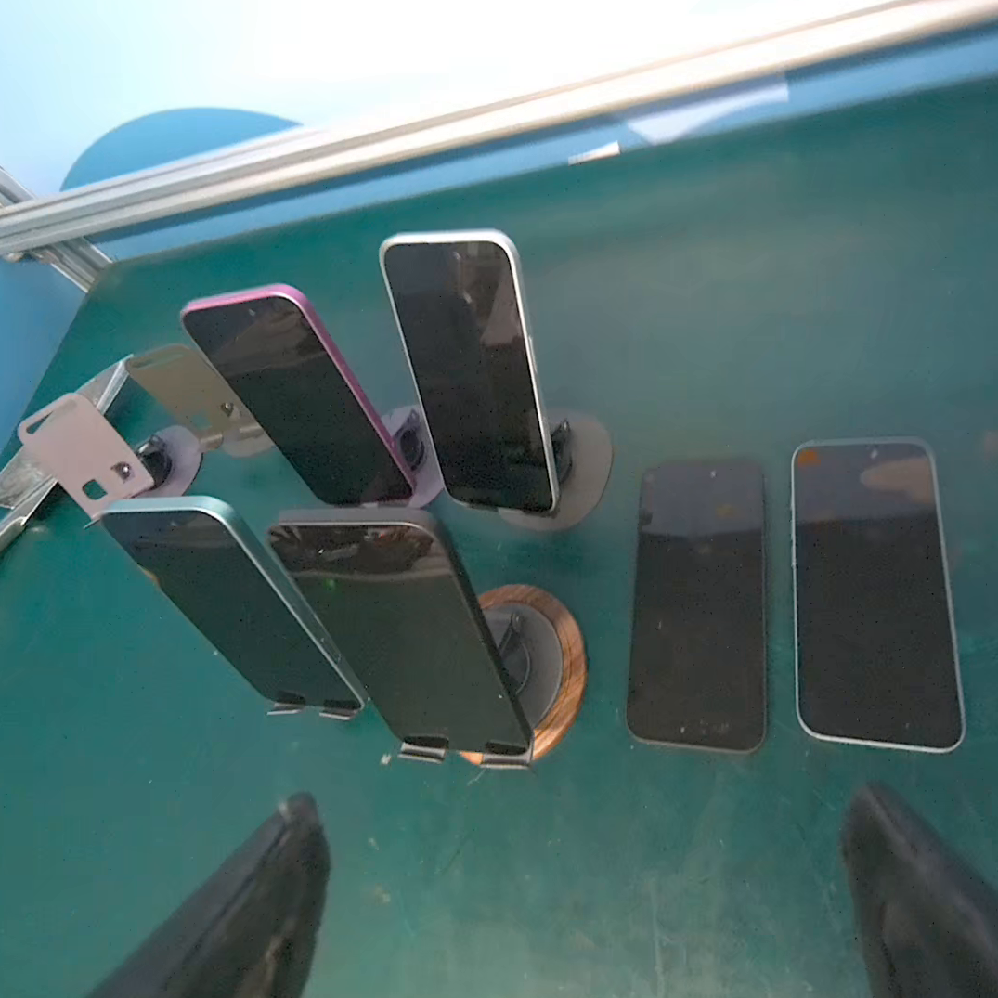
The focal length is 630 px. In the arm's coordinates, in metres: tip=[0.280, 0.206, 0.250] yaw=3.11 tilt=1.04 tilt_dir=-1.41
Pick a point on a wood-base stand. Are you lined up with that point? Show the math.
Wood-base stand: at (569, 689)
Going straight down, the gripper lands at: (725, 848)
Offset right in the picture ≈ -0.072 m
Offset up in the picture ≈ 0.071 m
Picture right, in the arm's axes = (cos(yaw), sin(yaw)) = (cos(3.11), sin(3.11)) = (-1.000, 0.032)
Picture up, in the arm's axes = (-sin(yaw), cos(yaw)) = (-0.032, -1.000)
Move = offset right * picture right + offset up * picture up = -0.072 * (-1.000, 0.032) + 0.071 * (-0.032, -1.000) = (0.070, -0.073) m
Goal = tip + move = (0.280, 0.206) + (0.070, -0.073) = (0.350, 0.133) m
Distance to move = sqrt(0.070^2 + (-0.073)^2) = 0.101 m
Lined up (within 0.02 m)? 0.101 >= 0.02, so no
